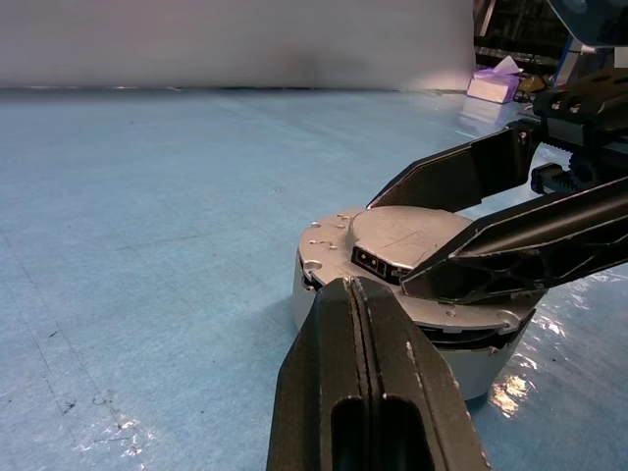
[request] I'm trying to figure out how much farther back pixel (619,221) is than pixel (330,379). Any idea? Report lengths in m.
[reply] 0.036
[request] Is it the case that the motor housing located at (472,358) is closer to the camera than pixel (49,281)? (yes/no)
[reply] Yes
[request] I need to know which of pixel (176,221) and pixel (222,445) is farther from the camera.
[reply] pixel (176,221)
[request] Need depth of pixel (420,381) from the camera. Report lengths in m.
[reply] 0.064
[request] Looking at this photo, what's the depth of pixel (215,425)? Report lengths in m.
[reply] 0.124
